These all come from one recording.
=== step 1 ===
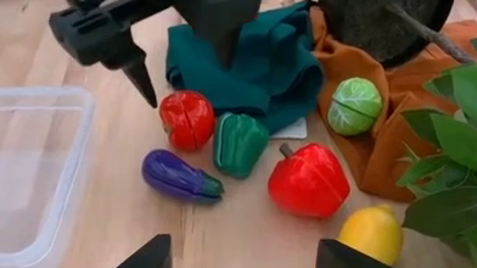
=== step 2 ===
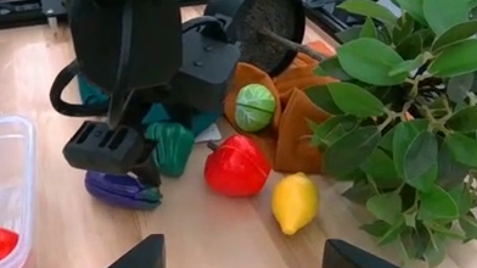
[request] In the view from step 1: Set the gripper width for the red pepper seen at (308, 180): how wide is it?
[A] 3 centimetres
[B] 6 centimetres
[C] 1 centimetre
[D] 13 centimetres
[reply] B
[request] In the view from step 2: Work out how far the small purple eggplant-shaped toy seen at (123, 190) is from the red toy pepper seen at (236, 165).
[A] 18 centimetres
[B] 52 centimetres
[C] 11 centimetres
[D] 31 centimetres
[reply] C
